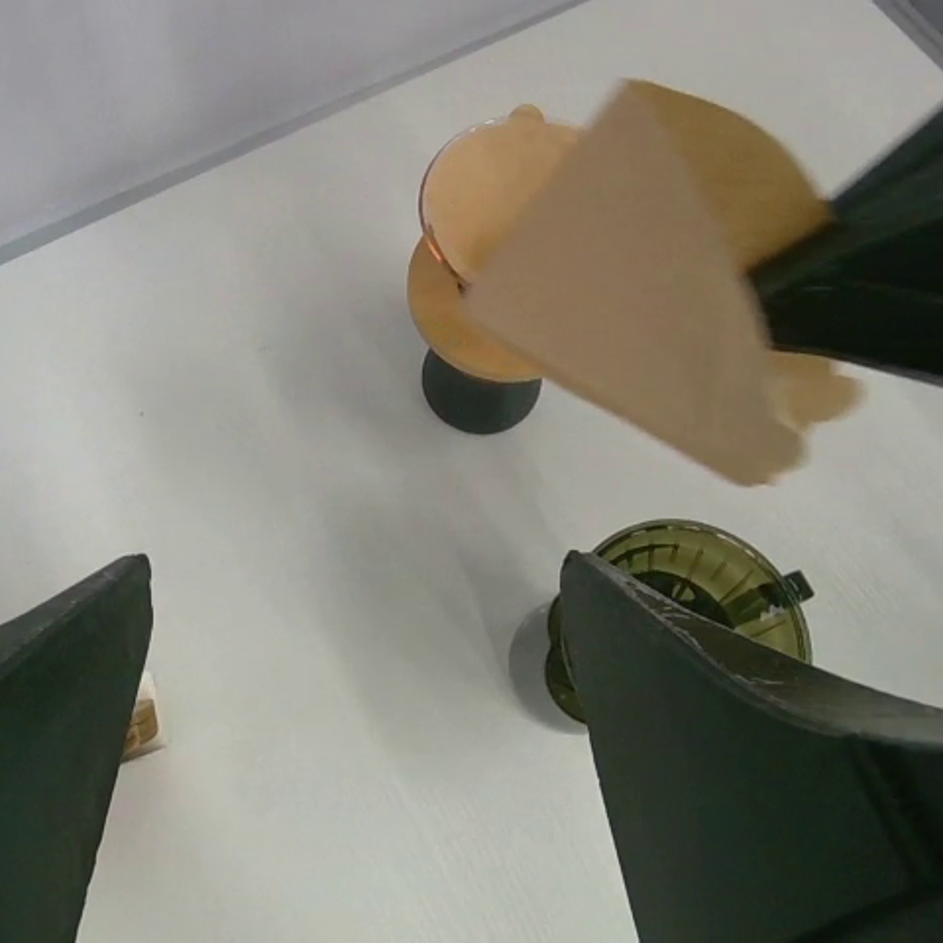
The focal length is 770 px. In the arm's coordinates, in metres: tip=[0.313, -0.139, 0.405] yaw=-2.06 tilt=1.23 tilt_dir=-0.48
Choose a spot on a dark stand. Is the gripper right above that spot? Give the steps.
Dark stand: pixel (482, 407)
Spot straight below the gripper: (381, 701)
Offset right in the picture ≈ 0.076 m
Offset up in the picture ≈ 0.199 m
Picture right, in the arm's axes = (cos(yaw), sin(yaw)) = (cos(-2.06), sin(-2.06)) = (-0.470, -0.883)
Picture up, in the arm's axes = (-sin(yaw), cos(yaw)) = (0.883, -0.470)
Move = offset right * picture right + offset up * picture up = 0.076 * (-0.470, -0.883) + 0.199 * (0.883, -0.470) = (0.140, -0.161) m
Goal = tip + move = (0.313, -0.139) + (0.140, -0.161) = (0.453, -0.300) m
Length of the move = sqrt(0.140^2 + (-0.161)^2) = 0.213 m
Lined up (within 0.02 m)? 0.213 >= 0.02, so no
